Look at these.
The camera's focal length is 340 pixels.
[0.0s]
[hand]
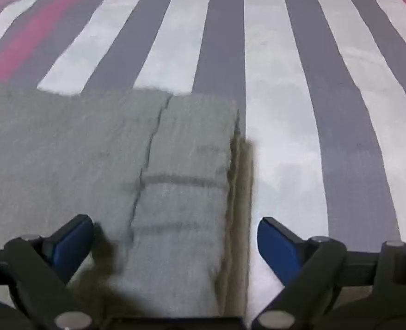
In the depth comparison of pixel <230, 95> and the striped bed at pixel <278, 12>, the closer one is pixel <230, 95>.
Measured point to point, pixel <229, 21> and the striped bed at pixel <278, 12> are 0.067 metres apart.
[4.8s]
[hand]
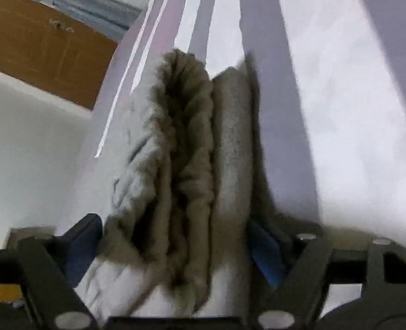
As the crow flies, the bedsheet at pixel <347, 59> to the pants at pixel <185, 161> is 0.089 metres.
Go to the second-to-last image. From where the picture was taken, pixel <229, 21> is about 0.370 metres away.
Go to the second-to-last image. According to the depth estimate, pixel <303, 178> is 0.215 metres from the camera.
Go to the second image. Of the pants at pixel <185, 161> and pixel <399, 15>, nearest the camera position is pixel <399, 15>.
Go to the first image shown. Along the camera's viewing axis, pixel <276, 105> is 0.265 metres out.
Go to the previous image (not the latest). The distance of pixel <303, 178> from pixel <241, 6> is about 0.277 metres.
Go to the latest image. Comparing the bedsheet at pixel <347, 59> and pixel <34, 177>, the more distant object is pixel <34, 177>.
